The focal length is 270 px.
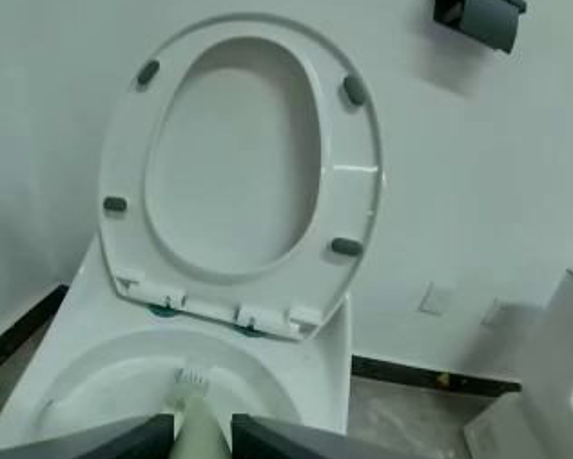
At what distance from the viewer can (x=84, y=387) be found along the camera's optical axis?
25.8 cm

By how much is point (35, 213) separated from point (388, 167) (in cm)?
100.6

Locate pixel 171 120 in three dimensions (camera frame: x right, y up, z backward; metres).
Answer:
(-0.142, 0.148, -0.333)

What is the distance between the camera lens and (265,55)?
331mm

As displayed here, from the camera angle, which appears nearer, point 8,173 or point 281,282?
point 281,282

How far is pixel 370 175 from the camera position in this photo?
33.8 cm

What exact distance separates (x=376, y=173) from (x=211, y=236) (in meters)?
0.219

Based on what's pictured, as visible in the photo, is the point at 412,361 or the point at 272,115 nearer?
the point at 272,115

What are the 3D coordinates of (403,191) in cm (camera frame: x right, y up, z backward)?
(28.2, 9.5, -68.2)

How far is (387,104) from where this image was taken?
623 mm

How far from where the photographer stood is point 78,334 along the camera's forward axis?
269 mm

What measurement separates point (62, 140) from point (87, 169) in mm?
120

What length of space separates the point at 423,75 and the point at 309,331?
0.610m

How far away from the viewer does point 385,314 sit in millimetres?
789

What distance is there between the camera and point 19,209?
1.831 ft

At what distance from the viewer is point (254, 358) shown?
0.333m

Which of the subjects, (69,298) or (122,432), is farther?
(69,298)

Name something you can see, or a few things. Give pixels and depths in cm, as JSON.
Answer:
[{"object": "bowl", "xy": [84, 387], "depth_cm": 25.8}]
